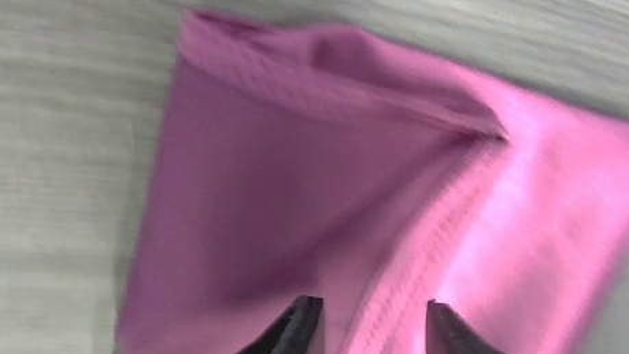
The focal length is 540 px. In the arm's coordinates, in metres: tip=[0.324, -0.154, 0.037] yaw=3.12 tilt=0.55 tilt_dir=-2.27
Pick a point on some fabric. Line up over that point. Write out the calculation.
Fabric: pixel (361, 172)
Spot straight below the gripper: (350, 277)
Offset right in the image ≈ 0.003 m
Offset up in the image ≈ 0.033 m
Image right, in the arm's axes = (cos(yaw), sin(yaw)) = (cos(3.12), sin(3.12)) = (-1.000, 0.022)
Image up, in the arm's axes = (-sin(yaw), cos(yaw)) = (-0.022, -1.000)
Move = offset right × image right + offset up × image up = 0.003 × (-1.000, 0.022) + 0.033 × (-0.022, -1.000) = (-0.004, -0.033) m
New position = tip + move = (0.324, -0.154) + (-0.004, -0.033) = (0.320, -0.187) m
Length of the move = √((-0.004)² + (-0.033)²) = 0.033 m
Lined up before the move (within 0.02 m)? 0.033 ≥ 0.02, so no
